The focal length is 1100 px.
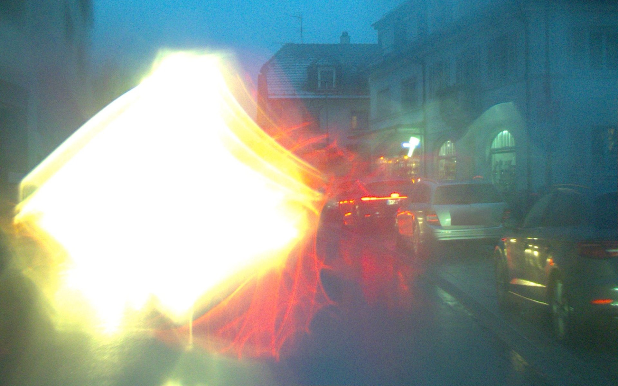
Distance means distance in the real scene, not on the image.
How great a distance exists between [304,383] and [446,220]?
1200 centimetres

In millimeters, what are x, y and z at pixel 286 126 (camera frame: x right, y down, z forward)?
(-1297, -3909, 69687)

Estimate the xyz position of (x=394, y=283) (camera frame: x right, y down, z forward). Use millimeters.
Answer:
(2286, 2435, 28731)

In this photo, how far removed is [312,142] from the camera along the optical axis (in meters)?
69.8

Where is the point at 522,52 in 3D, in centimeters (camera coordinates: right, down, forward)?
(754, -473, 3856)

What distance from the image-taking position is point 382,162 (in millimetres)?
58484

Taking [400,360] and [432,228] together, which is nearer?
[400,360]

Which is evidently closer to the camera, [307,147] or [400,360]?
[400,360]

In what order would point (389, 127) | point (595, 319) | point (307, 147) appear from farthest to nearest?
point (307, 147) → point (389, 127) → point (595, 319)

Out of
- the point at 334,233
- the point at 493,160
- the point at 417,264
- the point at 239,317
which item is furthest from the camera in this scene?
the point at 493,160

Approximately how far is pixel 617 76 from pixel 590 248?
29700 millimetres

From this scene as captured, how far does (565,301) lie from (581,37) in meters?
29.1

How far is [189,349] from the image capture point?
31.7ft

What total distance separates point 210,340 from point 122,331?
180 feet

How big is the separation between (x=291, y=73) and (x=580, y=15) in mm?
35516

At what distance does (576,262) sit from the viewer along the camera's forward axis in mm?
9321

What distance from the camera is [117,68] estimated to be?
63900 millimetres

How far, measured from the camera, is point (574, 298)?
9.58 meters

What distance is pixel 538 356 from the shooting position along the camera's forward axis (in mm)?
9365

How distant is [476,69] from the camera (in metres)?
44.1

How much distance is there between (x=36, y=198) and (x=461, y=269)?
50.8 feet

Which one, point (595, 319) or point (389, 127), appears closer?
point (595, 319)

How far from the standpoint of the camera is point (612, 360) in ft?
29.4
